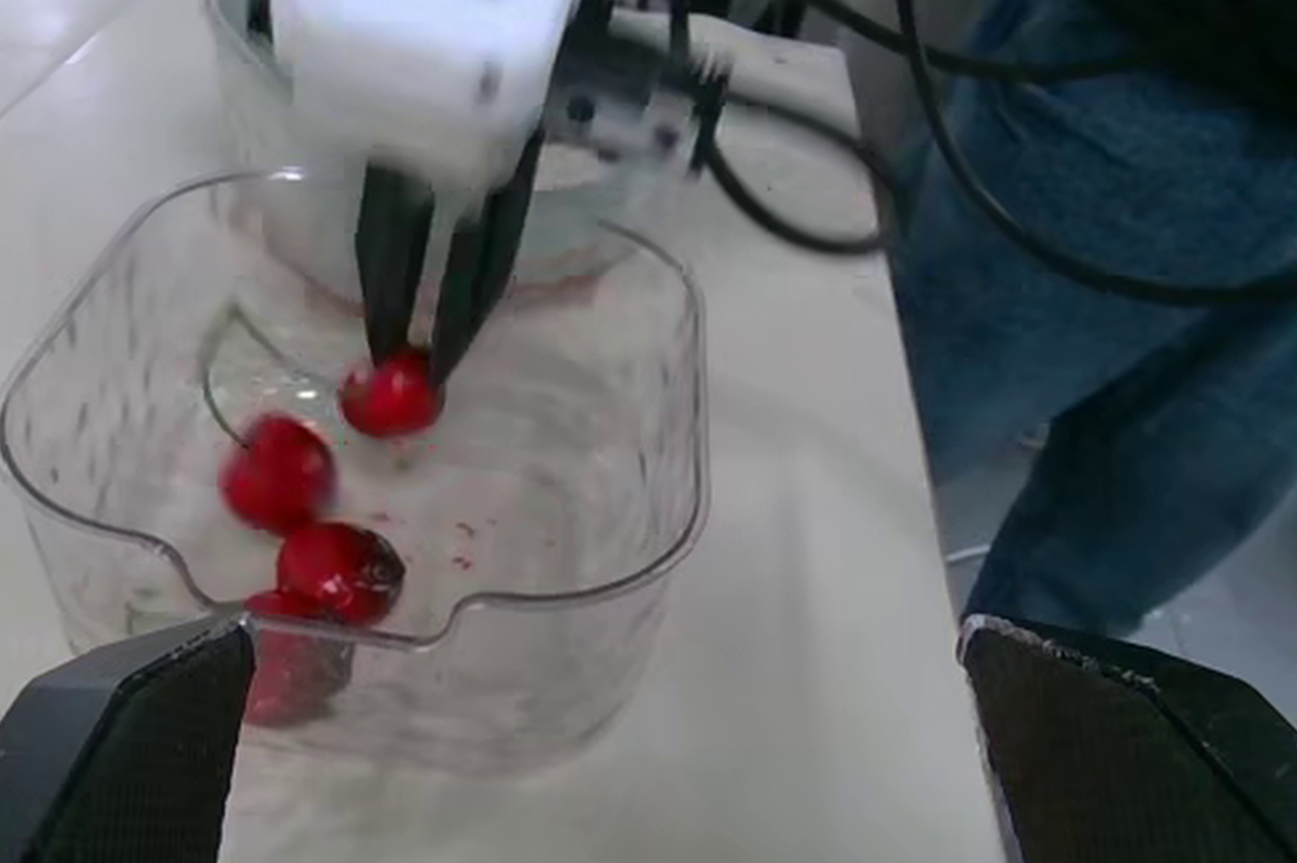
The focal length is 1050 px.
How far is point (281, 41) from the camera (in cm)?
17.7
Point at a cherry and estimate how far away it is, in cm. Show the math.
Location: (276, 477)
Endpoints: (238, 516), (317, 438)
Span in pixels = √((317 − 238)² + (516 − 438)²) = 111 px
Physical span ≈ 3.1 cm
Depth = focal length × physical span / span in pixels = 1050 × 3.1 / 111 = 29.3 cm
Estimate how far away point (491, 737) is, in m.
0.26
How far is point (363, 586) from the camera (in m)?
0.27
